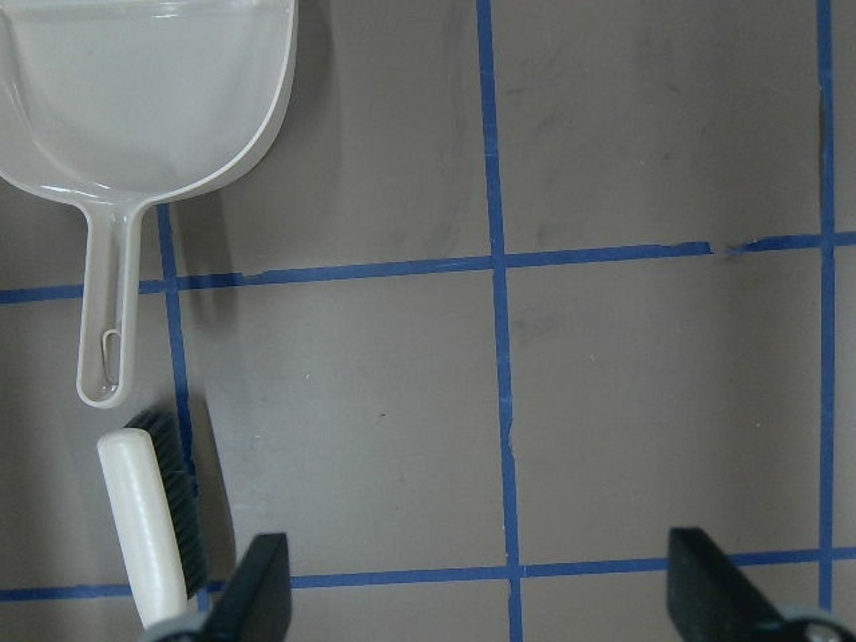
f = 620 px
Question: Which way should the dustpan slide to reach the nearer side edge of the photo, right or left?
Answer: left

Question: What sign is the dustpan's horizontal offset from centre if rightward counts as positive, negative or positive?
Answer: negative

